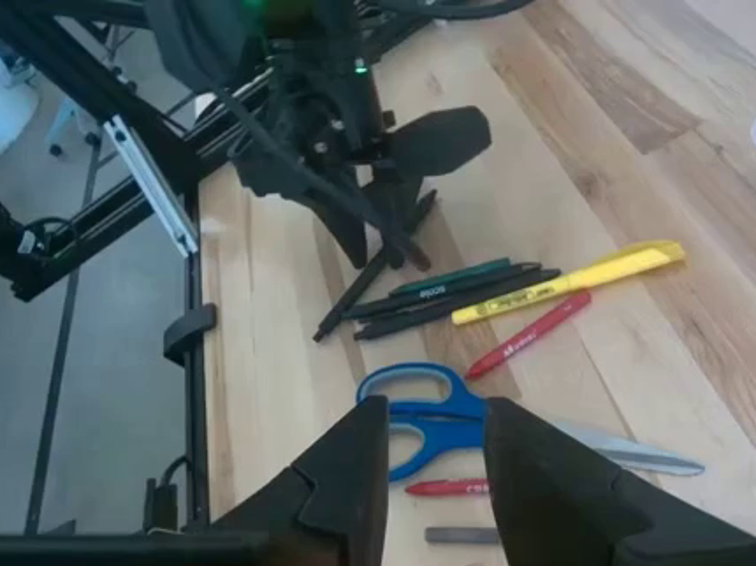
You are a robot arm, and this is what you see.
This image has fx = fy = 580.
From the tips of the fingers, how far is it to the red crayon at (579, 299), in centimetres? 25.0 centimetres
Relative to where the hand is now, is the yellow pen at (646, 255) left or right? Right
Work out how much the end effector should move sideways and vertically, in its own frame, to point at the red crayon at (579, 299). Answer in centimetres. 10.4 centimetres to the right; 5.1 centimetres down
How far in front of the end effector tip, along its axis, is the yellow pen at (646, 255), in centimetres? 21.6 centimetres
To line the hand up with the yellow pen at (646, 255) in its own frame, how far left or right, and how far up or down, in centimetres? 13.7 centimetres to the right; 2.3 centimetres down
